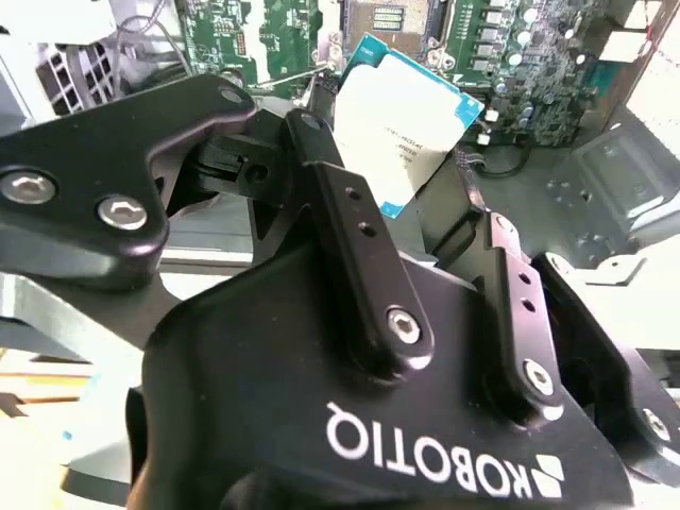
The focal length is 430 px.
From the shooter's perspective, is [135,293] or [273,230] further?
[273,230]

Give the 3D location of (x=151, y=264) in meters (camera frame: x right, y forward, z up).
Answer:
(-0.028, 0.062, -0.001)

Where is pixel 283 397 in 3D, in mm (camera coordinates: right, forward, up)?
(-7, 51, -17)

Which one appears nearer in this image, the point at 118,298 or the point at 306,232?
the point at 118,298

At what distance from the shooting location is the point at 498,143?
347 mm

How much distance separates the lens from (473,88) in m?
0.315

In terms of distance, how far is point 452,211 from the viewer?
0.412ft

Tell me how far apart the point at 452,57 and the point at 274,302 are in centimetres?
29.4

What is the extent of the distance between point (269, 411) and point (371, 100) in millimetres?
100

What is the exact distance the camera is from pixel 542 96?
1.041ft

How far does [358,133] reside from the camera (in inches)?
5.12

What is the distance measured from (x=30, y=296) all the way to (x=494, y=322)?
75 mm

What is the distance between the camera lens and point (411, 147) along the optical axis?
13.4cm

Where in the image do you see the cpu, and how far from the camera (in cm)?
[409,112], 12.8 cm

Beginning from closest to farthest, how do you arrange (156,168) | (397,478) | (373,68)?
(397,478)
(156,168)
(373,68)

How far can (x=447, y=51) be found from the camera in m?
0.296

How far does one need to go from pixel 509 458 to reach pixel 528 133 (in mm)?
333

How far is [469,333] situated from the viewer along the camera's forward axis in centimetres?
7.7
